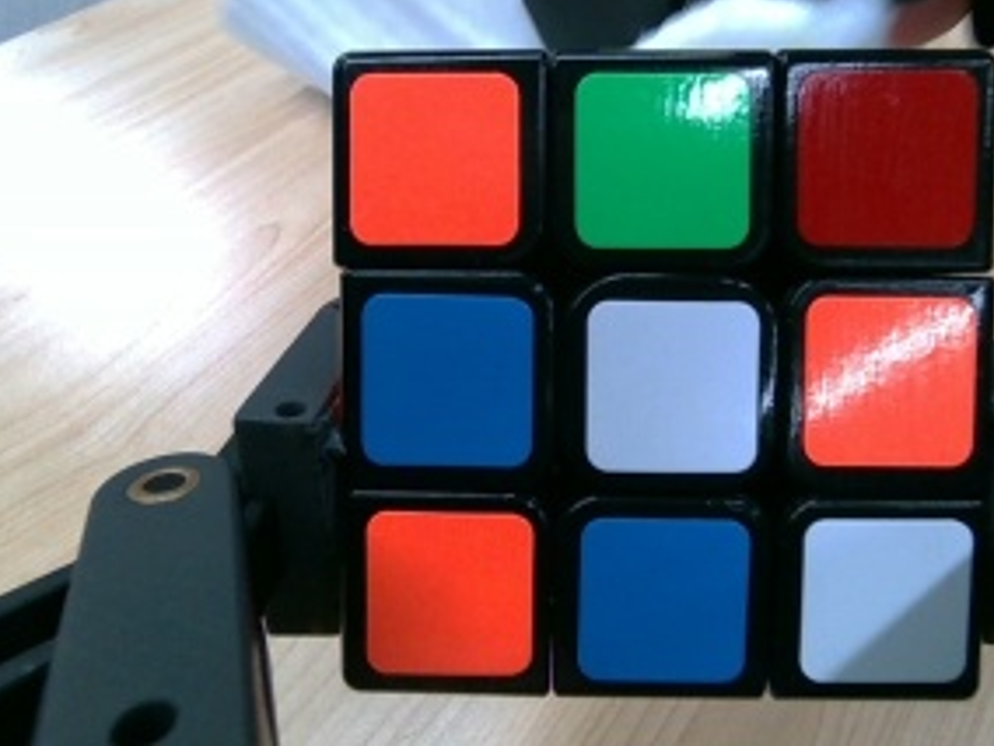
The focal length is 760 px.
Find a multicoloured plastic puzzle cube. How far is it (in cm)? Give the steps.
Pixel: (666, 239)
Edge pixels: (344, 374), (988, 374)
Size in pixels = 988 - 344 = 644 px
True size ≈ 6.1 cm
Distance from the camera = focal length * true size / size in pixels = 760 * 6.1 / 644 = 7.2 cm
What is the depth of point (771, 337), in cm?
7.1
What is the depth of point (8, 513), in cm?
20.7
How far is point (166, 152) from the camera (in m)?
0.322
